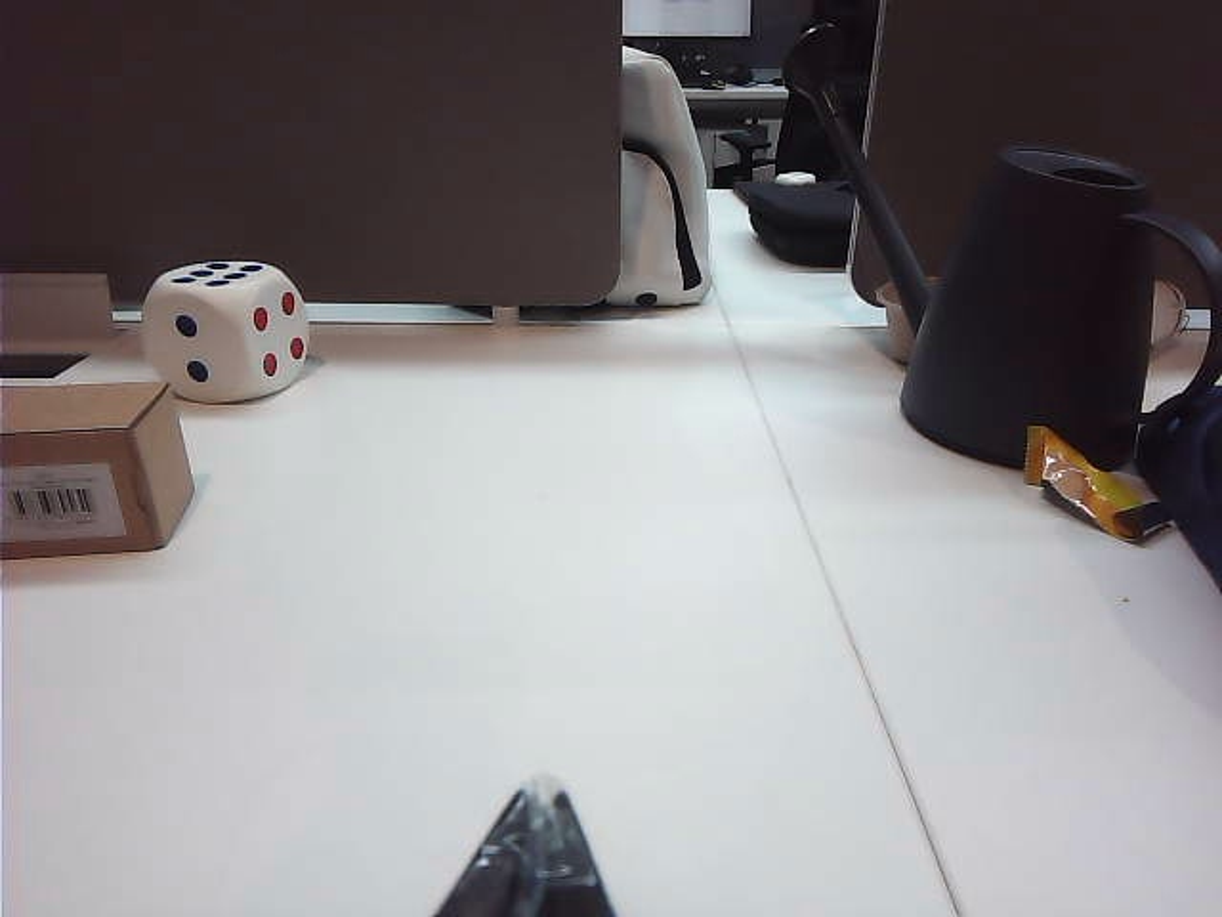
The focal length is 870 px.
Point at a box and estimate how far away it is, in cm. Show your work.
Location: (96, 472)
Edges: (92, 384), (97, 550)
Span in the image = √((97 - 92)² + (550 - 384)²) = 166 px
True span ≈ 8.7 cm
Depth = focal length × true span / span in the image = 870 × 8.7 / 166 = 45.6 cm
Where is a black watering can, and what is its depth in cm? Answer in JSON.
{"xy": [1033, 323], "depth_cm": 51.0}
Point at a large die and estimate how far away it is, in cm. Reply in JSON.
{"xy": [226, 325], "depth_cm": 57.8}
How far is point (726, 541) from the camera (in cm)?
45.6
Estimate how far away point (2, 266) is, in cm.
73.4
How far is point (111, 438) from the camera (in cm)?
41.3
